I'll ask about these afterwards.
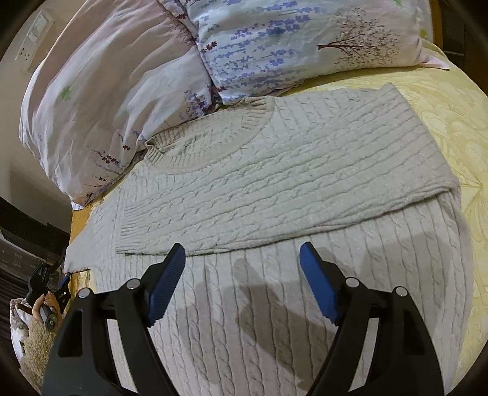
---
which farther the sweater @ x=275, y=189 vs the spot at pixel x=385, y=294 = The sweater @ x=275, y=189.
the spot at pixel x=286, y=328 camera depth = 11.0 cm.
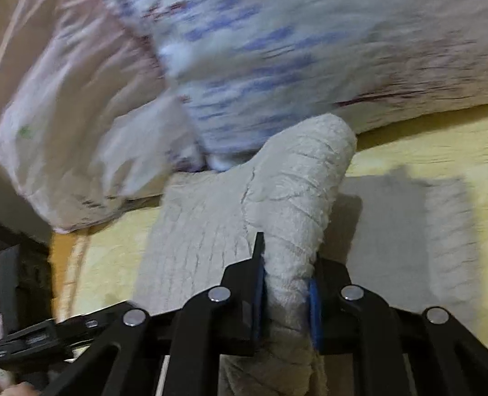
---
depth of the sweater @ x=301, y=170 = 11.6 cm.
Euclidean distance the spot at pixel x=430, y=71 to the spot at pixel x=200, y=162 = 24.4 cm.
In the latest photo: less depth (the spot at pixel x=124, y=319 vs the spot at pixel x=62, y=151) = The spot at pixel x=124, y=319.
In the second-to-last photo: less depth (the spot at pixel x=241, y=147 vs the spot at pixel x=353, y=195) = The spot at pixel x=353, y=195.
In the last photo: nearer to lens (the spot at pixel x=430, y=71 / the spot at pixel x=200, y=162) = The spot at pixel x=430, y=71.
